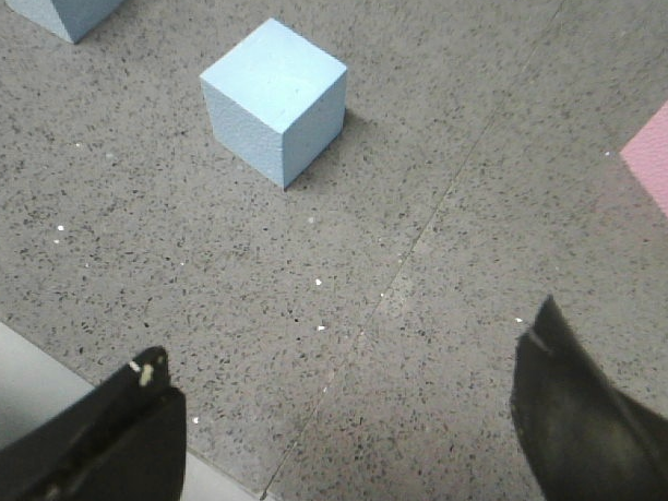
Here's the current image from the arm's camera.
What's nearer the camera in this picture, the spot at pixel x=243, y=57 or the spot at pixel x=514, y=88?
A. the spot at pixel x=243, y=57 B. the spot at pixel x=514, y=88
A
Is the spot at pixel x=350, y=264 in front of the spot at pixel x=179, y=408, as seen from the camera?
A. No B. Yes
A
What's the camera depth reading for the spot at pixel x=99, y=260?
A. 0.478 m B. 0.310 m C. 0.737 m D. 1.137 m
B
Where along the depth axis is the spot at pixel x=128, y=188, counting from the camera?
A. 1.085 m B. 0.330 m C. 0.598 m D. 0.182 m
B
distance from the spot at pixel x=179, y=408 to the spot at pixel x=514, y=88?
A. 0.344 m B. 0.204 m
A
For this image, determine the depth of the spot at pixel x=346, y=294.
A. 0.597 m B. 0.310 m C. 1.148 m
B
